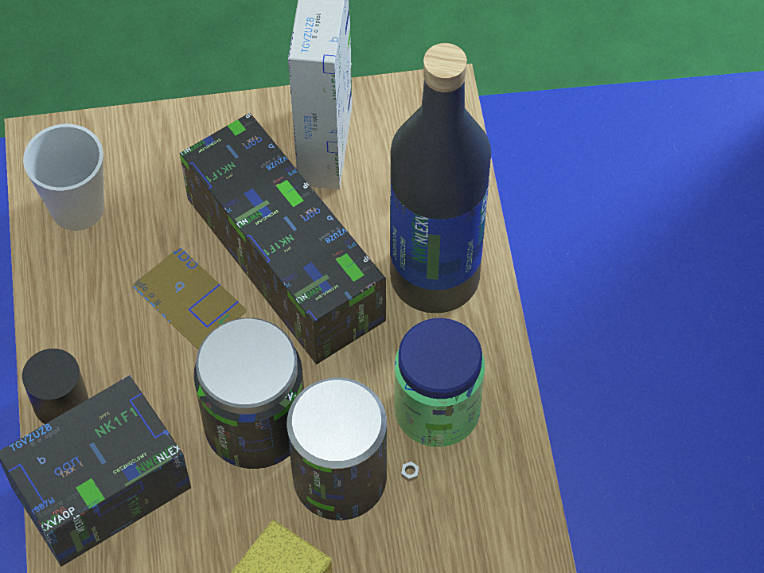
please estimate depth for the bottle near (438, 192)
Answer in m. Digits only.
1.35
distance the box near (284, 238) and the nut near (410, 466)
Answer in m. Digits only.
0.21
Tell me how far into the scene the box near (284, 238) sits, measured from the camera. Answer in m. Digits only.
1.46
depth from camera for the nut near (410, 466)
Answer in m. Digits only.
1.44
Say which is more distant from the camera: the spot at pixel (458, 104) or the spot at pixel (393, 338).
spot at pixel (393, 338)
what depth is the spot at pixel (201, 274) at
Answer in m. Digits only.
1.53
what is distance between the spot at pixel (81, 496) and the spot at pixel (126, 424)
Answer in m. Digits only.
0.07
